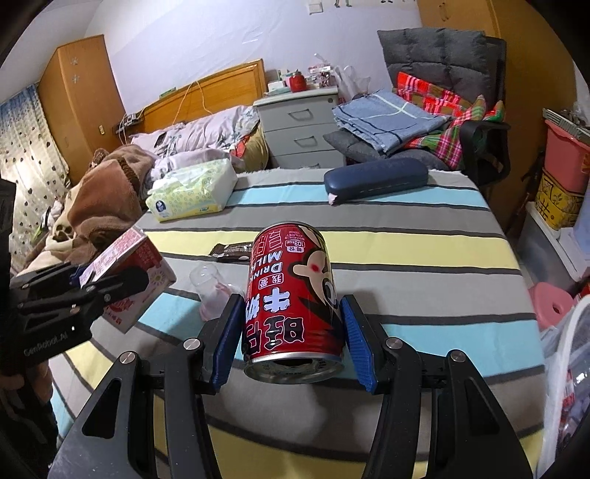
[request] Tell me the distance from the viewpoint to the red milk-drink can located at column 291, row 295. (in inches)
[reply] 3.8in
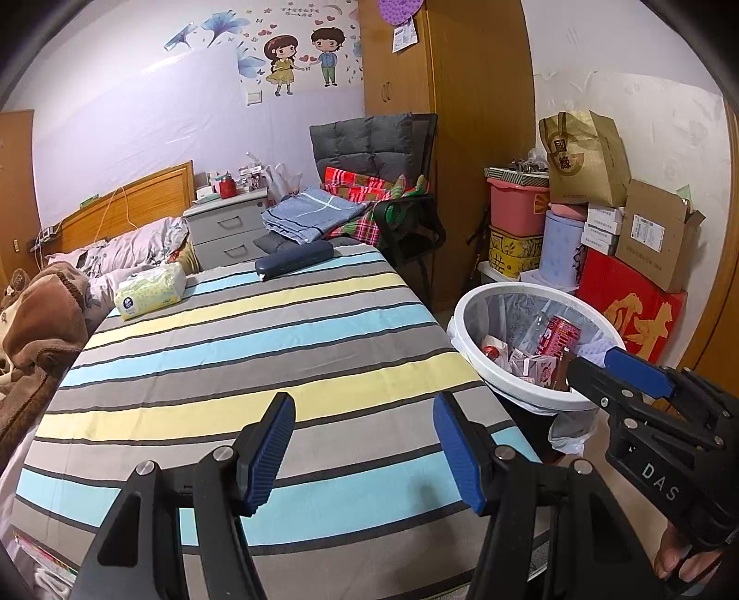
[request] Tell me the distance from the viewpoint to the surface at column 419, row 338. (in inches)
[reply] 11.9in
